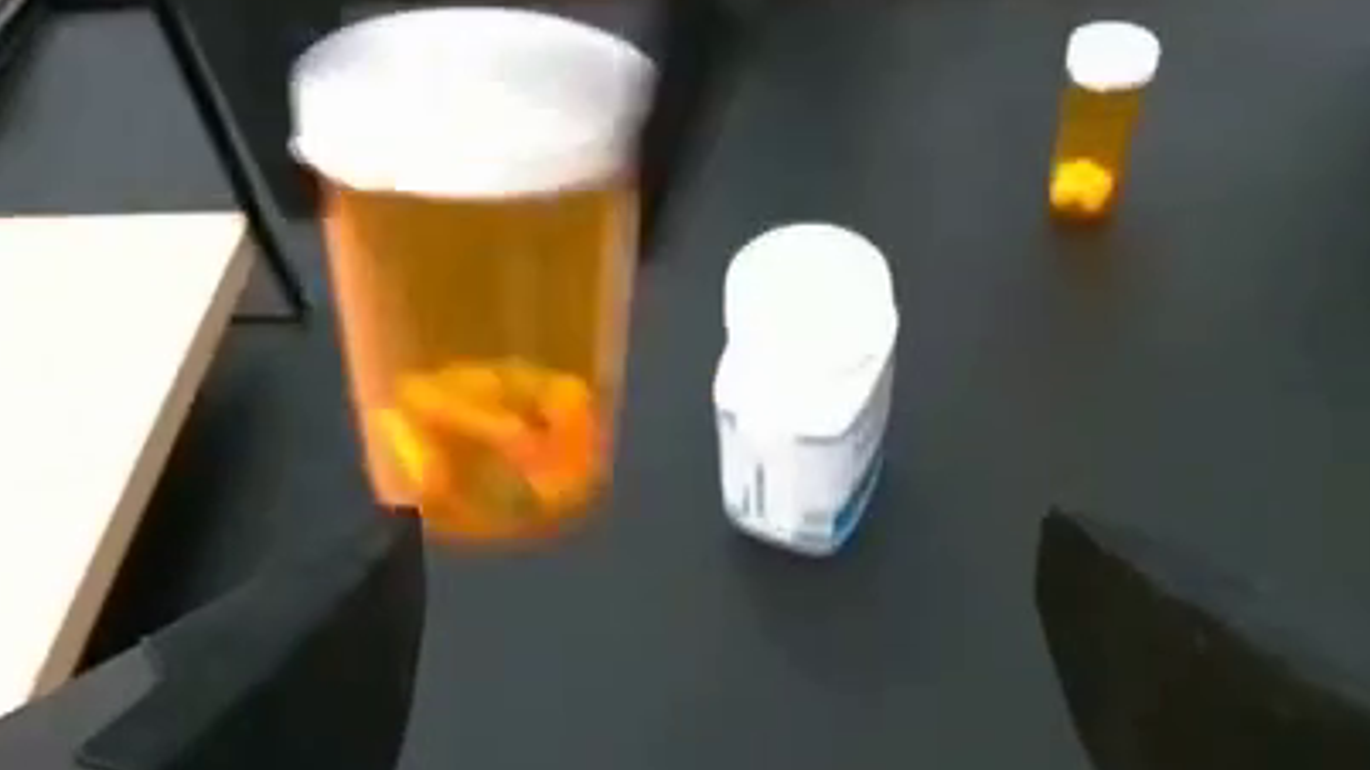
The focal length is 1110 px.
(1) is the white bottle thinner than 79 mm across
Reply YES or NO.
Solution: YES
